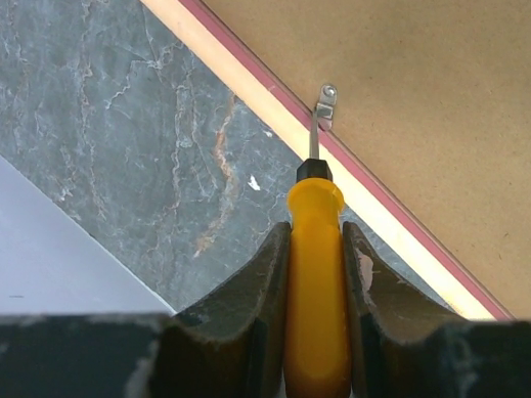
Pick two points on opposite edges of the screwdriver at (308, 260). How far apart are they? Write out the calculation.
Physical span ≈ 1.4 cm
Edges: (290, 260), (343, 260)
Span in pixels = 343 - 290 = 53 px
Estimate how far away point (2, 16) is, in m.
0.26
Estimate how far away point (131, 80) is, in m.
0.25
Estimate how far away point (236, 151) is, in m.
0.25
